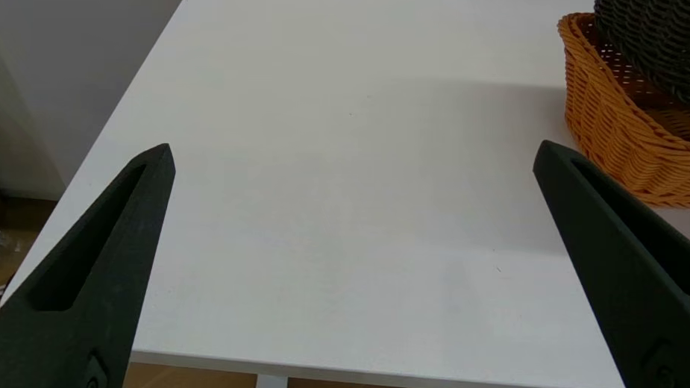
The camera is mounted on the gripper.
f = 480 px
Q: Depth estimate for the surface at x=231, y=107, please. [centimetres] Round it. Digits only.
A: 45
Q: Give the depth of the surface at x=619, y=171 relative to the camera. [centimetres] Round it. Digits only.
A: 38
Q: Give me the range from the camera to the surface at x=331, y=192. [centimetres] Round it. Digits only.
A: 38
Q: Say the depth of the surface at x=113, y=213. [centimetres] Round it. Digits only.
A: 9
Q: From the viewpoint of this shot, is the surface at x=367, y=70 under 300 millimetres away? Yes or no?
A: No
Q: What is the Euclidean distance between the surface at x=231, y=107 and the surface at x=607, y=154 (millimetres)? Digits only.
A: 324
